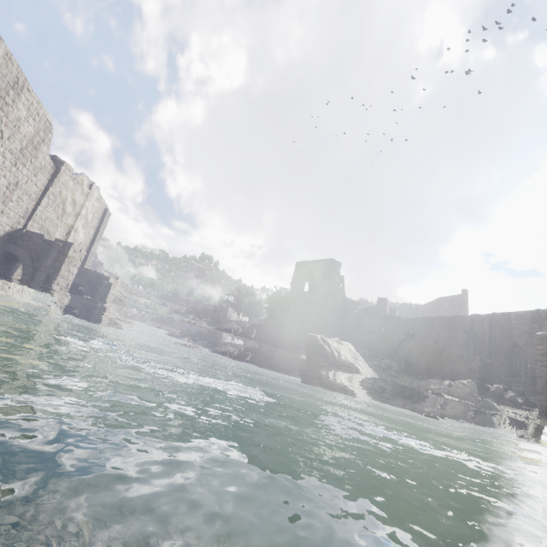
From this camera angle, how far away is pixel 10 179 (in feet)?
50.0

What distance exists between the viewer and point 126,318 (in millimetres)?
26750

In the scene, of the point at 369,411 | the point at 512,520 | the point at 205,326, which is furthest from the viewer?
the point at 205,326

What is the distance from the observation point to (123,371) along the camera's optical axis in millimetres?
7895

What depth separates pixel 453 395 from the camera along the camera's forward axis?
14180mm

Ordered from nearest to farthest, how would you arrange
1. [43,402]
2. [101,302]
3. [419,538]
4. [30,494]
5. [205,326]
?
[30,494] < [419,538] < [43,402] < [101,302] < [205,326]

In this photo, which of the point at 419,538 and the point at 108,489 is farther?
the point at 419,538

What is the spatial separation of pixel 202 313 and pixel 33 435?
237 feet

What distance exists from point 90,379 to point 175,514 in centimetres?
324

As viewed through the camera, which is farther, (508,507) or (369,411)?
(369,411)

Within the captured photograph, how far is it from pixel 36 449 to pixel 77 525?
120 cm

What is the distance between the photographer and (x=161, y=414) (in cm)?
549

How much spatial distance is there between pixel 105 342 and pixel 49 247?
577 inches

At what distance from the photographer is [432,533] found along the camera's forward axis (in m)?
4.11

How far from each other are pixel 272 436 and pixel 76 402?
428 cm

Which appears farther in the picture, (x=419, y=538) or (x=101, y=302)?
(x=101, y=302)

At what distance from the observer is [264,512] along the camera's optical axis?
3348 mm

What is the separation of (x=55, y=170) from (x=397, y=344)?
94.6ft

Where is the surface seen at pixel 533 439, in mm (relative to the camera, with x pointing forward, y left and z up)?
(10180, -9687, -6187)

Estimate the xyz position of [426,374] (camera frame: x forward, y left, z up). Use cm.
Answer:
(1969, -1098, -729)

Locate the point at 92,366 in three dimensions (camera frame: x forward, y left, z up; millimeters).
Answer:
(6109, 4038, -2071)

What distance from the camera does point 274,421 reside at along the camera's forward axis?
821 cm

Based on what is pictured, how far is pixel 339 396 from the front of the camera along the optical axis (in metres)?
12.9
